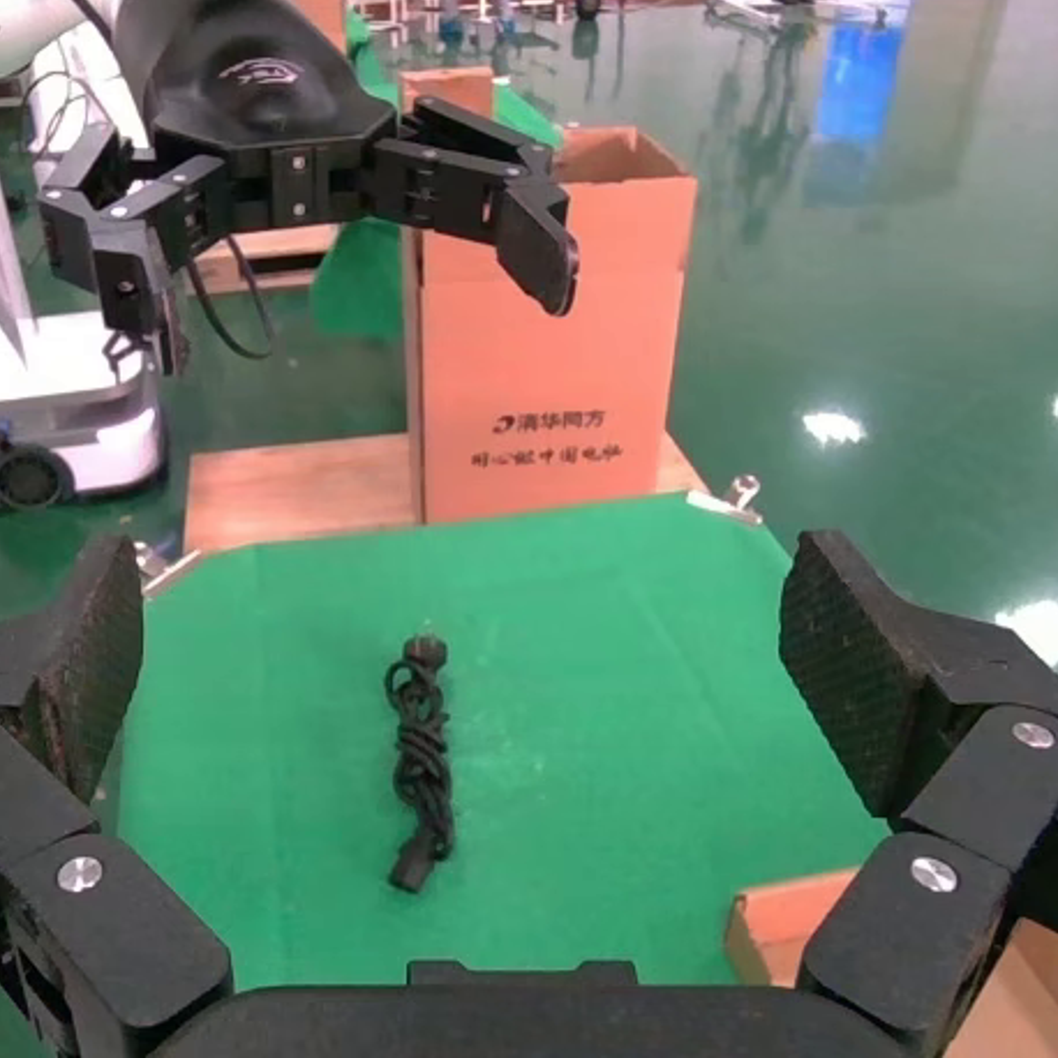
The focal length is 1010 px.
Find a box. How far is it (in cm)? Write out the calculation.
Location: (544, 389)
Edge pixels: (416, 329), (677, 318)
Apparent size = sqrt((677 - 416)^2 + (329 - 318)^2) = 261 px
Actual size: about 41.4 cm
Distance = focal length * actual size / apparent size = 1010 * 41.4 / 261 = 160.2 cm
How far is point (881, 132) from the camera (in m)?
4.138
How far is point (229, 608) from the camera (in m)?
0.904
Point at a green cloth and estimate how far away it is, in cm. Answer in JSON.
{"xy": [652, 793], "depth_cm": 71.9}
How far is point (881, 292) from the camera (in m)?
2.950
